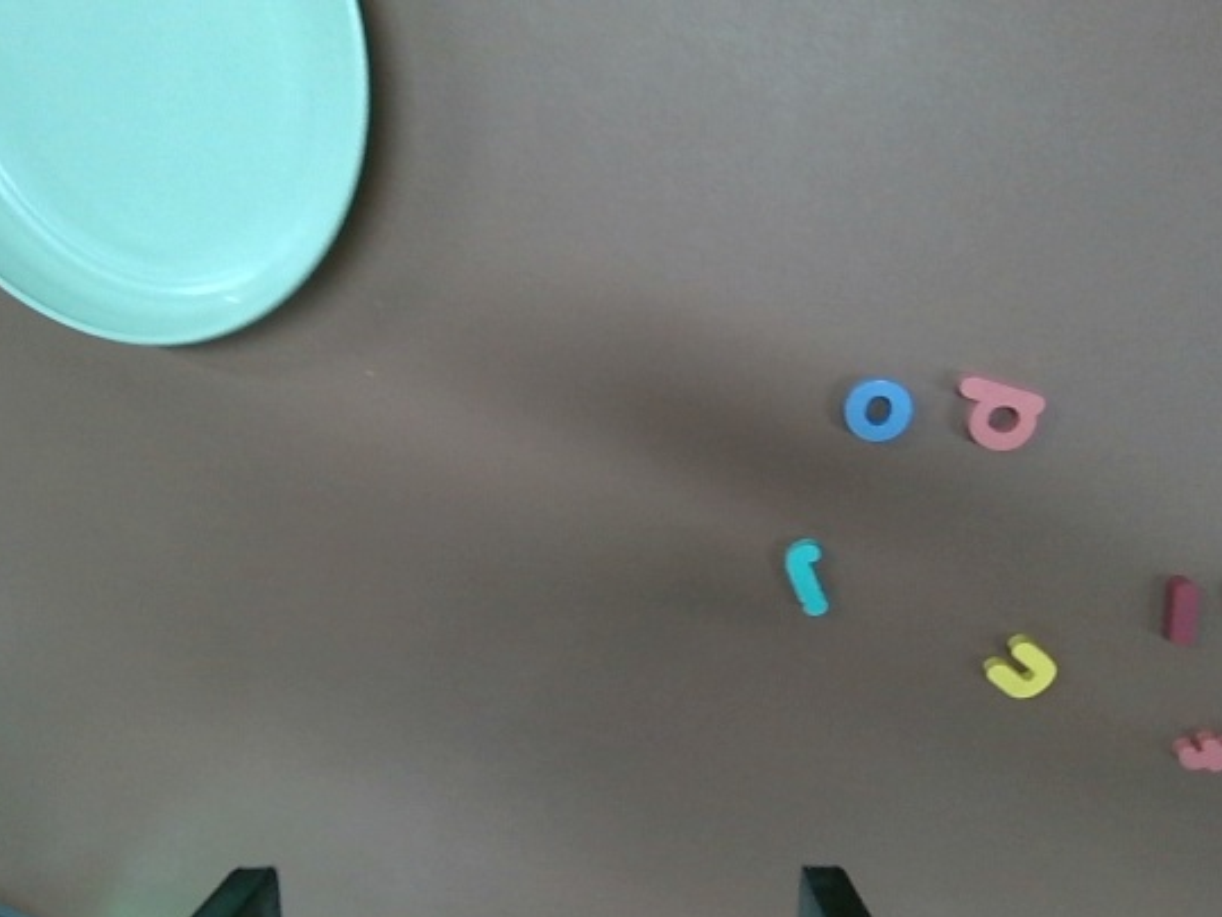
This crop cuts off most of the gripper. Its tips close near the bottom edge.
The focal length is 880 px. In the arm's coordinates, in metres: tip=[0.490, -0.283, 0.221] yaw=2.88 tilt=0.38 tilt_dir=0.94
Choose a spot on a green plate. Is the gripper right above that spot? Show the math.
Green plate: pixel (127, 146)
Spot straight below the gripper: (648, 474)
Error right in the image ≈ -0.203 m
Error up in the image ≈ 0.129 m
Image right, in the arm's axes = (cos(yaw), sin(yaw)) = (cos(2.88), sin(2.88)) = (-0.966, 0.259)
Image up, in the arm's axes = (-sin(yaw), cos(yaw)) = (-0.259, -0.966)
Move = error right × image right + error up × image up = -0.203 × (-0.966, 0.259) + 0.129 × (-0.259, -0.966) = (0.163, -0.177) m
Target = tip + move = (0.490, -0.283) + (0.163, -0.177) = (0.653, -0.460) m
Distance to move = √(0.163² + (-0.177)²) = 0.241 m
Lined up (within 0.02 m)? 0.241 ≥ 0.02, so no
